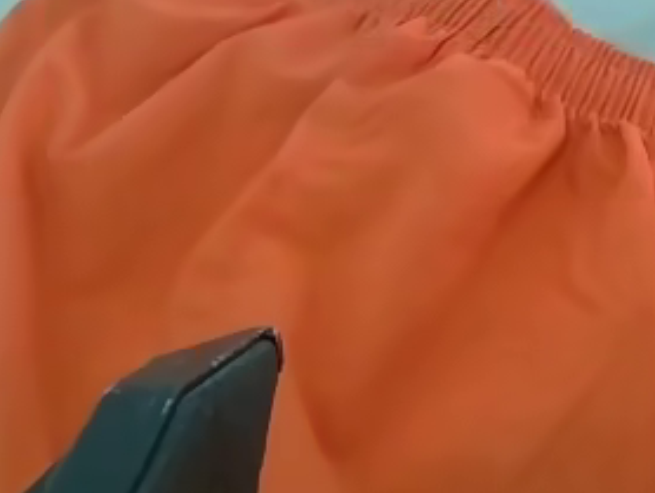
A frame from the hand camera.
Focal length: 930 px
Prompt: Is point (364, 364) or is point (3, 260) the farther one from the camera?
Response: Point (3, 260).

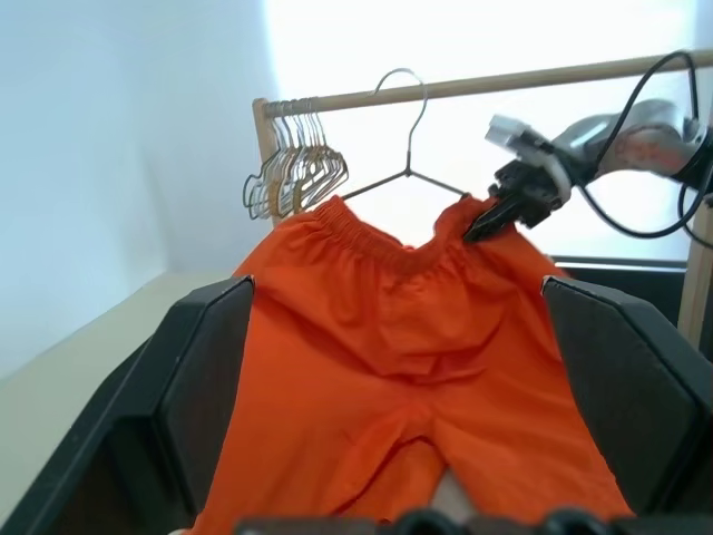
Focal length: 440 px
Prompt: Is point (115, 309) or is point (116, 395) the farther one from the camera?
Response: Point (115, 309).

